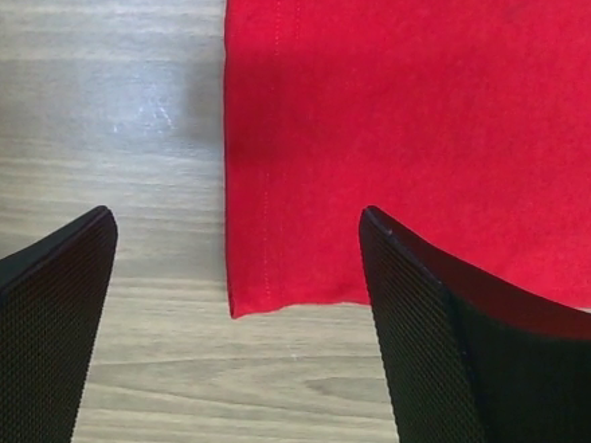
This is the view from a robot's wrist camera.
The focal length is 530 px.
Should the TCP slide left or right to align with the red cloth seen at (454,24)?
right
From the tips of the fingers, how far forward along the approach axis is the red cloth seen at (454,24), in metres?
approximately 0.060 m
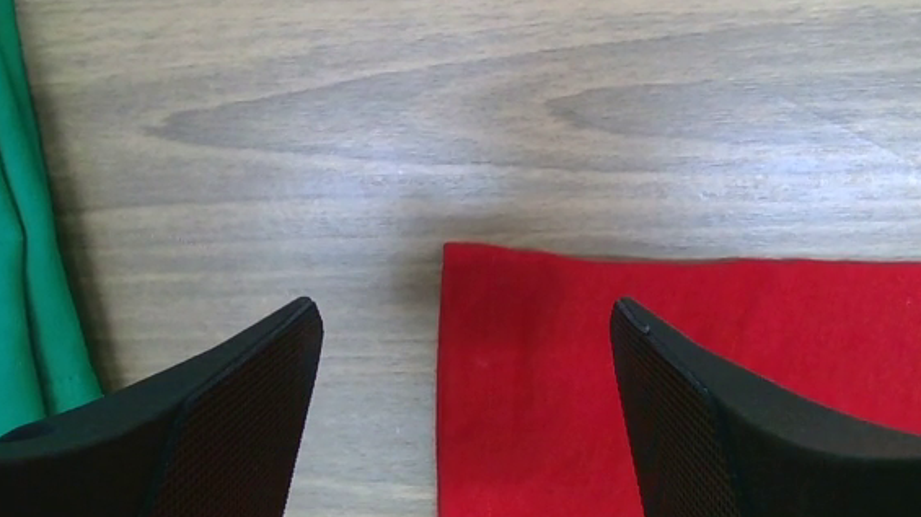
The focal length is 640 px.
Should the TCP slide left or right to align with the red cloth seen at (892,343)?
right
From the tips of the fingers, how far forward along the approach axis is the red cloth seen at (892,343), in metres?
approximately 0.013 m
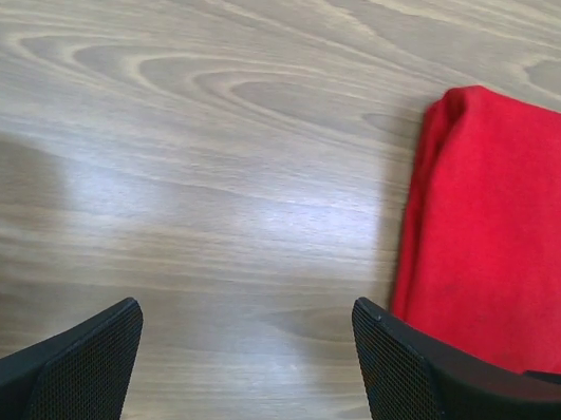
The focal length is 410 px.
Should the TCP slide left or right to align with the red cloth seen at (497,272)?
right
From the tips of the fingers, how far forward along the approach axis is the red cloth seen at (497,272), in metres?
approximately 0.101 m
